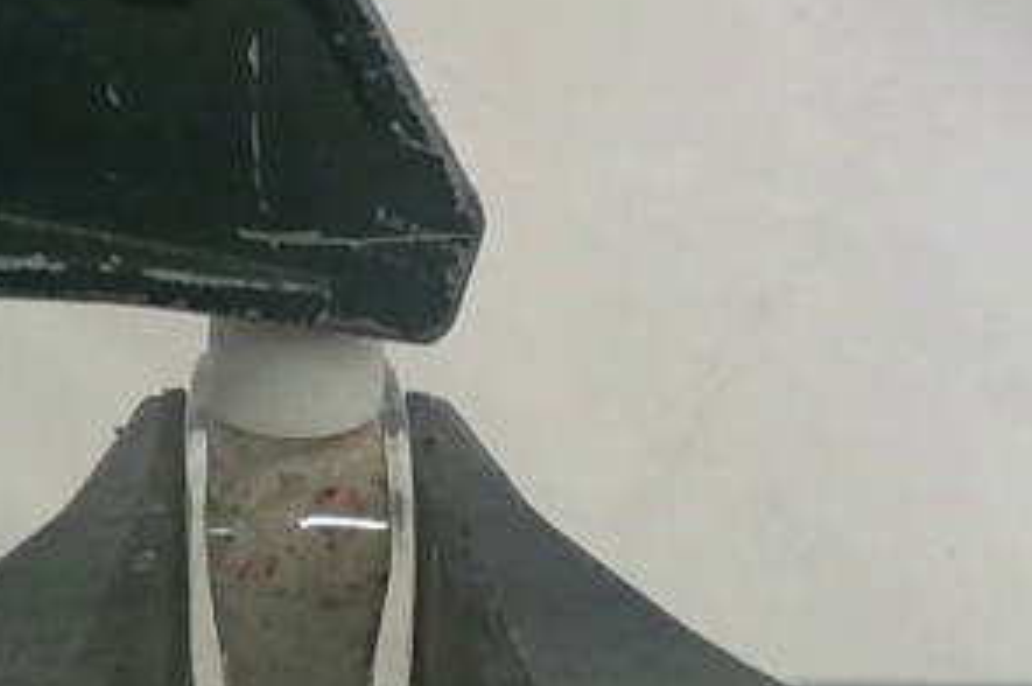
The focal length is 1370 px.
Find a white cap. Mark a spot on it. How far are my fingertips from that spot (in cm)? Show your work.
Where the fingertips would meet: at (302, 430), depth ≈ 14.9 cm
White cap: at (285, 383), depth ≈ 12.2 cm
Forward = object depth - fingertip depth = 12.2 - 14.9 = -2.7 cm
Right of the fingertips ≈ -0.1 cm
Down from the fingertips ≈ -0.7 cm
Distance = sqrt(forward^2 + right^2 + down^2) = sqrt((-2.7)^2 + (-0.1)^2 + (-0.7)^2) = 2.8 cm
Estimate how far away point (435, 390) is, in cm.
48.4
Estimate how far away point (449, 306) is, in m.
0.119
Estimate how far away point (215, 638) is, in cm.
12.2
